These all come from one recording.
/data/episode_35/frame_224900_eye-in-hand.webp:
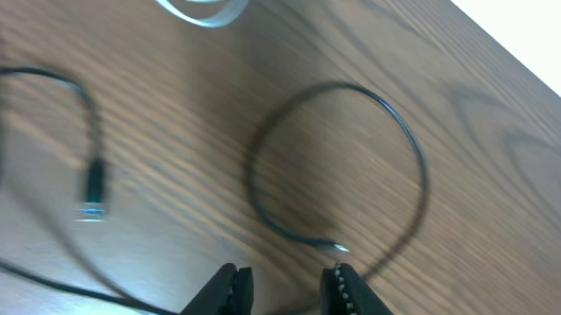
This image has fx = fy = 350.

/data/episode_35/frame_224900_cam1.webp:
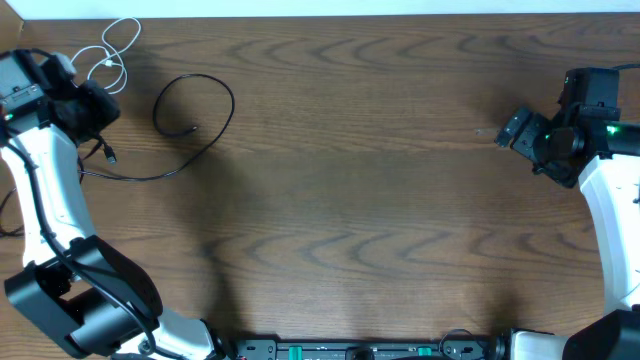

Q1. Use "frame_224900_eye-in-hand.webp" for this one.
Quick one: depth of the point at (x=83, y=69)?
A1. 26.5 cm

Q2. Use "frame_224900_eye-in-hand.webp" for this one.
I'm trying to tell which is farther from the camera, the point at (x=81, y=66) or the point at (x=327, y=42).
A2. The point at (x=327, y=42)

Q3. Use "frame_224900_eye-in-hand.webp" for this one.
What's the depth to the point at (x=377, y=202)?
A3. 32.9 cm

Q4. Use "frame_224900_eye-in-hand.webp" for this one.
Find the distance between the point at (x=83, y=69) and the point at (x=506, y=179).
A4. 43.4 cm

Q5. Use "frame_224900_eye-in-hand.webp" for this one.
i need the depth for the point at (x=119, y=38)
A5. 27.7 cm

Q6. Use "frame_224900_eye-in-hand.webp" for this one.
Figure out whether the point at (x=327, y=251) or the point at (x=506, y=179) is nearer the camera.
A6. The point at (x=327, y=251)

